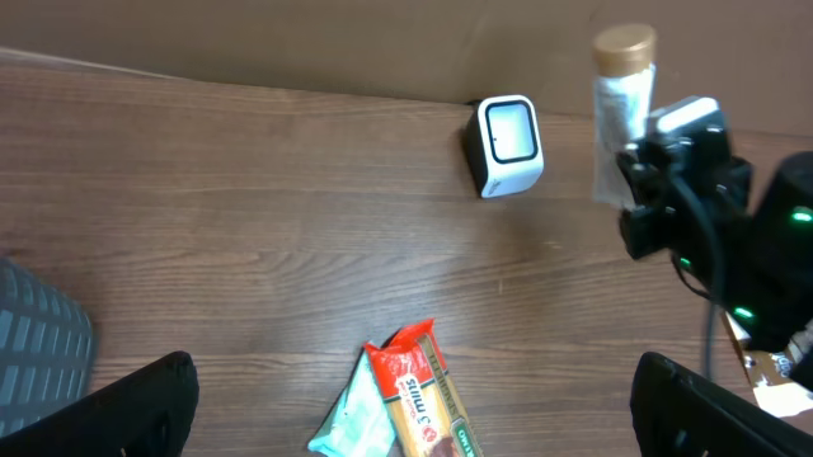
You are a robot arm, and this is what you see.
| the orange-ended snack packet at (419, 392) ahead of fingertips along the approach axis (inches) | 10.8 |
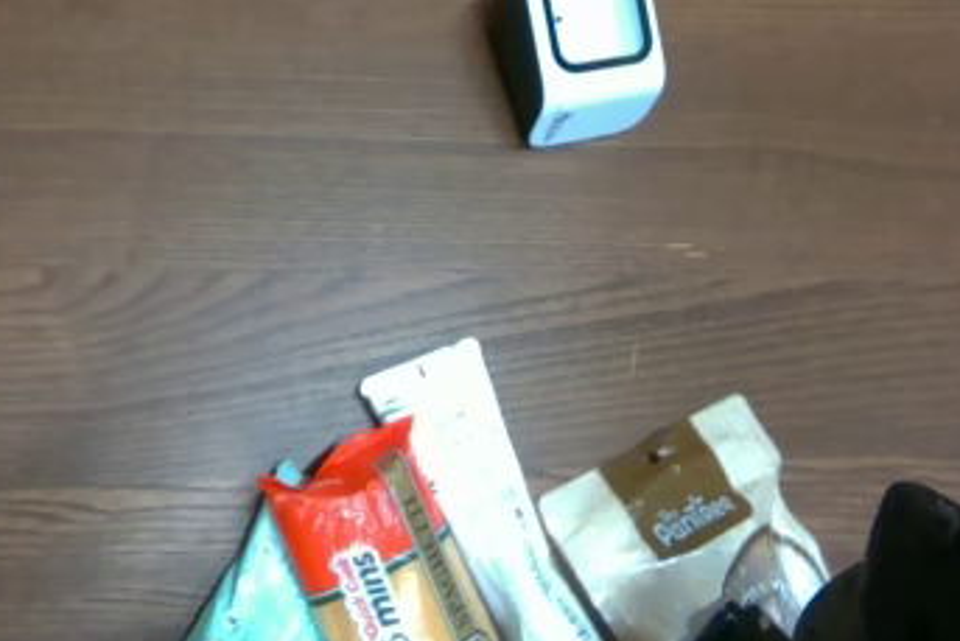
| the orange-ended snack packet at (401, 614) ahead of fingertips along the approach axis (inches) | 9.7 |
